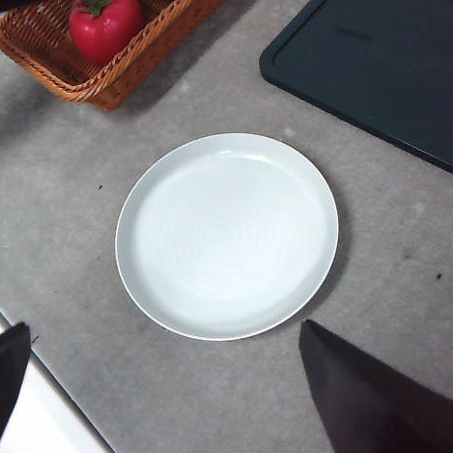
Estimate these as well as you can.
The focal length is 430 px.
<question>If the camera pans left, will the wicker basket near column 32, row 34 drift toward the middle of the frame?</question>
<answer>yes</answer>
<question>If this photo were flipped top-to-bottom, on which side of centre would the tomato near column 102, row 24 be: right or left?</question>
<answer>left</answer>
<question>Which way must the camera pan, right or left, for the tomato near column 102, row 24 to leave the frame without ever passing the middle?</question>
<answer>right</answer>
